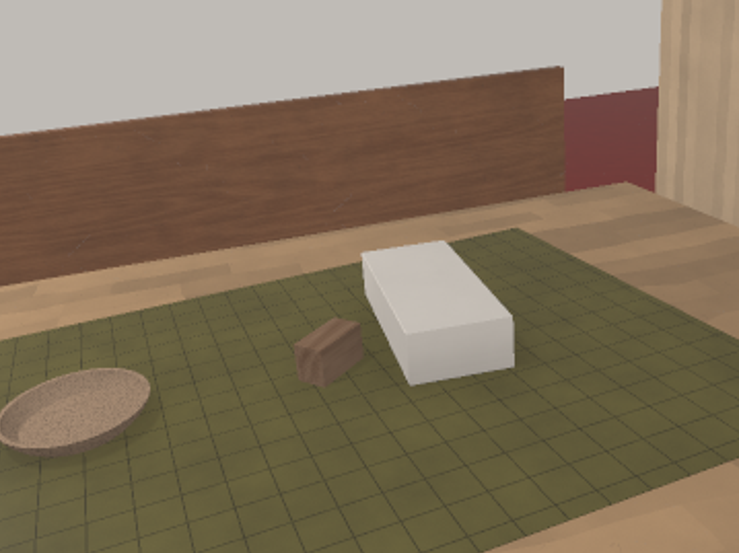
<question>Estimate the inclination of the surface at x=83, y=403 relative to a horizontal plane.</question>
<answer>1°</answer>
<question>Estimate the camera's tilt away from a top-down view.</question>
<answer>68°</answer>
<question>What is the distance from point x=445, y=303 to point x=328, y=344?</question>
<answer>9.3 centimetres</answer>
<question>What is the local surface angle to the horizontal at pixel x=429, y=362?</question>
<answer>90°</answer>
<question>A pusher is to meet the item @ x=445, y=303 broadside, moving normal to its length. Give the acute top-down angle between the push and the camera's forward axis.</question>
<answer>79°</answer>
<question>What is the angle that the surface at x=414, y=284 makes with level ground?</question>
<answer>0°</answer>
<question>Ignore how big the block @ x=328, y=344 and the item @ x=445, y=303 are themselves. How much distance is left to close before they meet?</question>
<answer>2.3 centimetres</answer>
